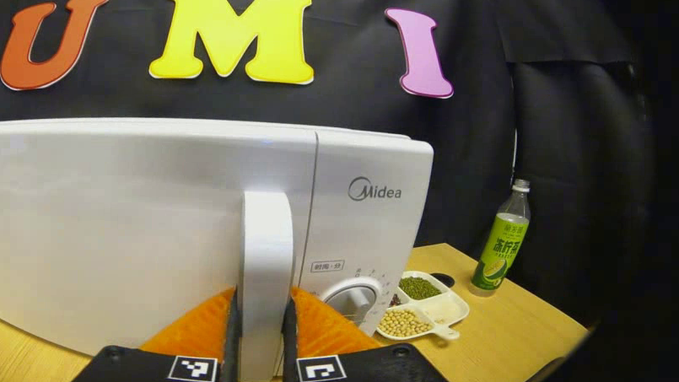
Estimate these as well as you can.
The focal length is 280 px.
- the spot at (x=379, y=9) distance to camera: 563 mm
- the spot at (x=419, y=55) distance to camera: 602 mm
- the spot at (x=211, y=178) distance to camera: 108 mm
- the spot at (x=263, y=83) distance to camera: 496 mm
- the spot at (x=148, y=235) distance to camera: 103 mm
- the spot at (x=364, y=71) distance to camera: 565 mm
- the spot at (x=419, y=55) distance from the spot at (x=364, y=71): 182 mm
